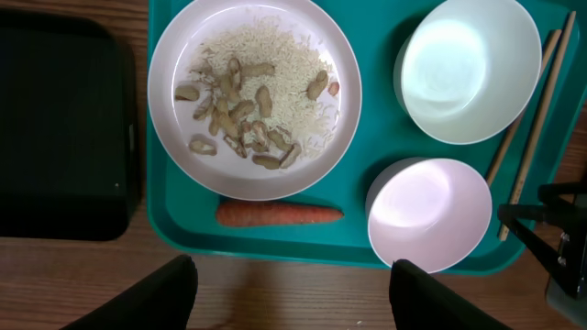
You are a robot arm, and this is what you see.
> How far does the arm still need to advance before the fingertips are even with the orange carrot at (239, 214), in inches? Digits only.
6.5
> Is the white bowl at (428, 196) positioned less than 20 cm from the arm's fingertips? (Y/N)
N
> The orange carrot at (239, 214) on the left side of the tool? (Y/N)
Y
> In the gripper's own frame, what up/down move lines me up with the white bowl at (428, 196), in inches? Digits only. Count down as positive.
3.8
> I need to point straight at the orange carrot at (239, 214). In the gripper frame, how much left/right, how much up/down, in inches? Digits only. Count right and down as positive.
-2.0, 3.7
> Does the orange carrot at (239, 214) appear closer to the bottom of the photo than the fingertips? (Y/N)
N
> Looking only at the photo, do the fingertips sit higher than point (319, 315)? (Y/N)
Y
